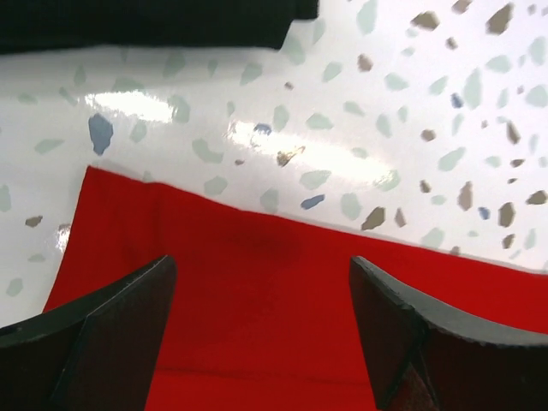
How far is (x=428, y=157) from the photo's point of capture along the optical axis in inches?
9.03

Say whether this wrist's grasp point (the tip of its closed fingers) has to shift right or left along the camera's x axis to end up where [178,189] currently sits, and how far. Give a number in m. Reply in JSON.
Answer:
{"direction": "left", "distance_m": 0.051}

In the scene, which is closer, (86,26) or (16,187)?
(86,26)

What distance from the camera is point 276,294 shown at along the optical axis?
215mm

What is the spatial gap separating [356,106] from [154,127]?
0.124m

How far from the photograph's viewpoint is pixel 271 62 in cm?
19.8

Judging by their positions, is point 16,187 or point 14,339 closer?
point 14,339

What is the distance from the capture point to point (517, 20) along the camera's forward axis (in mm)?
231

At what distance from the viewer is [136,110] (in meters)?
0.185

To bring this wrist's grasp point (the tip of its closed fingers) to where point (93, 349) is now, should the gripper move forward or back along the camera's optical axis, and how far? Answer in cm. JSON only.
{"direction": "back", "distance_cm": 6.7}

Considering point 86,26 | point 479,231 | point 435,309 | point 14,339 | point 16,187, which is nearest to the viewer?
point 14,339

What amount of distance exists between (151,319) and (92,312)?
0.037 meters

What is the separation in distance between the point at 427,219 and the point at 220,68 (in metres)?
0.171

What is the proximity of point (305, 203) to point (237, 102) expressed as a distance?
7.4 cm

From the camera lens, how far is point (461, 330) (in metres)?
0.069

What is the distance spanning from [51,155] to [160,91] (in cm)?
6.8

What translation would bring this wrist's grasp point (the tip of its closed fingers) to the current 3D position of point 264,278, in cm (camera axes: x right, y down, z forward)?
(-0.2, 2.0, 6.3)

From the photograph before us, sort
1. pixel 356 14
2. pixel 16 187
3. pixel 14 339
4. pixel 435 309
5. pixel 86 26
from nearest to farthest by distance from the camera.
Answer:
pixel 14 339, pixel 435 309, pixel 86 26, pixel 16 187, pixel 356 14

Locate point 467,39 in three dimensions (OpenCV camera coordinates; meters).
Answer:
(0.128, -0.115, 0.225)

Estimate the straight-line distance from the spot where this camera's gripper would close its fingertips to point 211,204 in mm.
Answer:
67

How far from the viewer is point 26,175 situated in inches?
6.96

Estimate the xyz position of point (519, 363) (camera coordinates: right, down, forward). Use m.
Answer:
(0.034, 0.022, 0.047)

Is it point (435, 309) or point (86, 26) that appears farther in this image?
point (86, 26)

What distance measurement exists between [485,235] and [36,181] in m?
0.297

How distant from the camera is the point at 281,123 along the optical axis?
0.669ft

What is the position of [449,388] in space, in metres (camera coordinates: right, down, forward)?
(0.033, 0.035, 0.065)

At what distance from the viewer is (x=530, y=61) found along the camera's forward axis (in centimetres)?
23.8
